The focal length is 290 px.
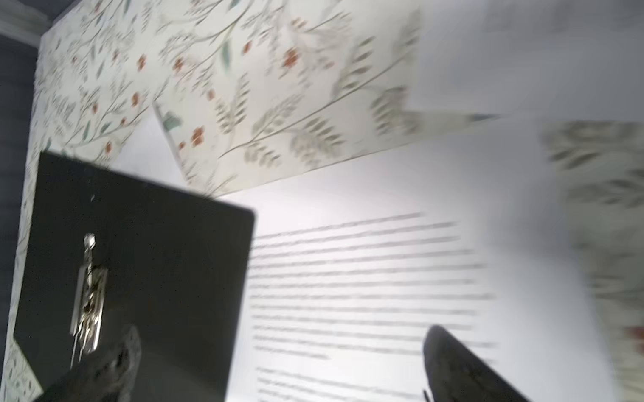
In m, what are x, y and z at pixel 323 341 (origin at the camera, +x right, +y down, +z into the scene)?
(-0.001, 0.079, 0.180)

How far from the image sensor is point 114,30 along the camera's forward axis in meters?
0.327

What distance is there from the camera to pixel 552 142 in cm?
13.5

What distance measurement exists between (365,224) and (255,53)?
0.150 meters

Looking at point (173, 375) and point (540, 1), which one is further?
point (173, 375)

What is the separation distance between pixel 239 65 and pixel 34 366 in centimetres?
52.0

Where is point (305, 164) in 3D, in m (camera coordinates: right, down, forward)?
(-0.013, -0.023, 0.190)

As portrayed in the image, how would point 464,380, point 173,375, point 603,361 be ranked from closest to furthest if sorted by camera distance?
1. point 464,380
2. point 603,361
3. point 173,375

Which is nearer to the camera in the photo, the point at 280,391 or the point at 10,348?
the point at 280,391

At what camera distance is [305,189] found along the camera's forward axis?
190 millimetres

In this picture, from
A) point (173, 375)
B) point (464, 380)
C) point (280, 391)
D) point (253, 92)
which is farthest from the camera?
point (173, 375)

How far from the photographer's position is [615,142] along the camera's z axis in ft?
0.415

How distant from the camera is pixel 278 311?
0.196 m

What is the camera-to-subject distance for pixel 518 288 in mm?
139

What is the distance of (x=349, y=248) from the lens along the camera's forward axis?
174mm

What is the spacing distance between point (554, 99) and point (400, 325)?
0.121 meters

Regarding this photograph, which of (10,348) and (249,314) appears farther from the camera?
(10,348)

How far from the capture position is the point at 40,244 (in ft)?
1.312

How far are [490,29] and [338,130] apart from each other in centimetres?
8.7

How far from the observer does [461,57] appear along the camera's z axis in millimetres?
150

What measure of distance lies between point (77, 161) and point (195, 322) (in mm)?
302

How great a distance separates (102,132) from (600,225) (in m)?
0.446

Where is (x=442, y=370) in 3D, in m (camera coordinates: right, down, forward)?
(0.036, 0.048, 0.097)
